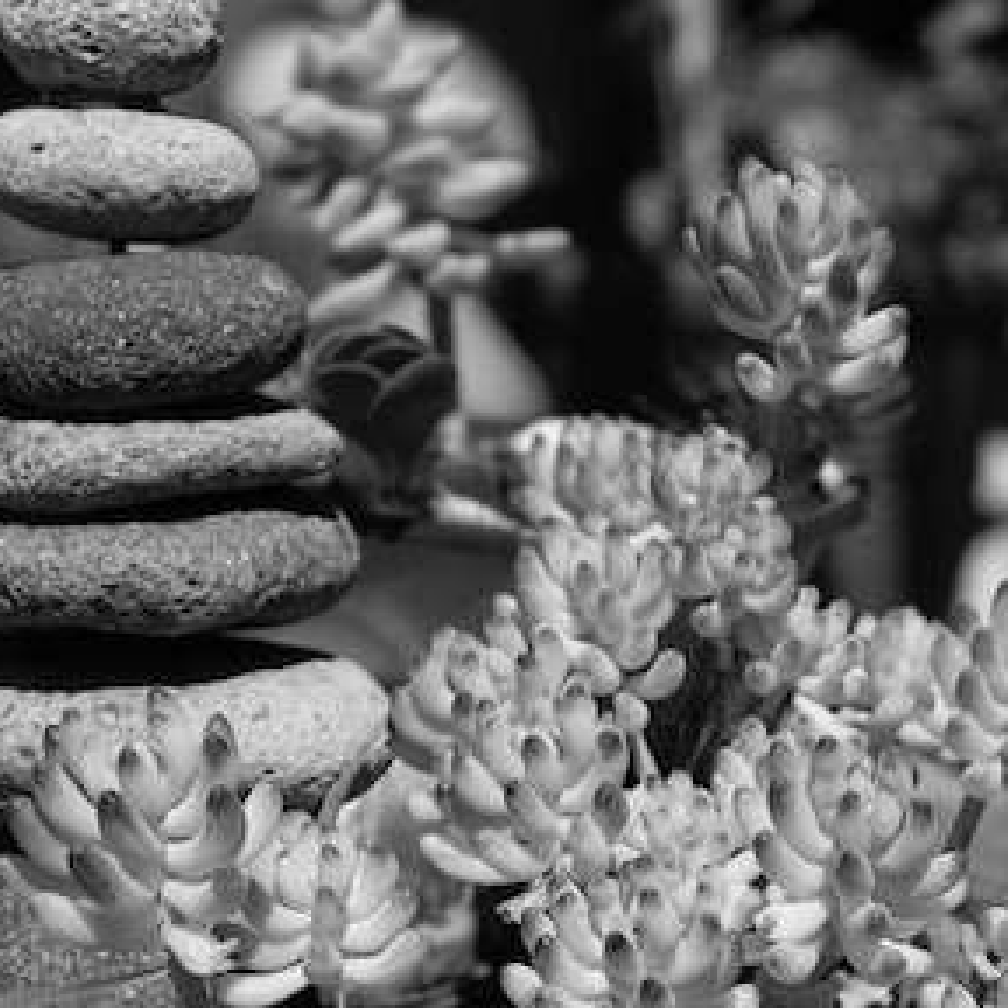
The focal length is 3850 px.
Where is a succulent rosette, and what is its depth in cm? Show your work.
Pixel: (397, 166)
Endpoints: (330, 29), (463, 292)
Size in pixels = √((463 - 330)² + (292 - 29)²) = 295 px
Actual size ≈ 5.2 cm
Distance from the camera = focal length × actual size / size in pixels = 3850 × 5.2 / 295 = 67.9 cm
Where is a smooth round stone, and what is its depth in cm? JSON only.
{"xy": [47, 677], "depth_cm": 58.5}
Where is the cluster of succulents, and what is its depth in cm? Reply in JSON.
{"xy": [824, 820], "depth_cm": 51.4}
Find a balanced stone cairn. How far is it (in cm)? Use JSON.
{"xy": [117, 421], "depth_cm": 57.7}
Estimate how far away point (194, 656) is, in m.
0.592
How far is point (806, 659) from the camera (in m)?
0.565
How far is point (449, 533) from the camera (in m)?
0.650
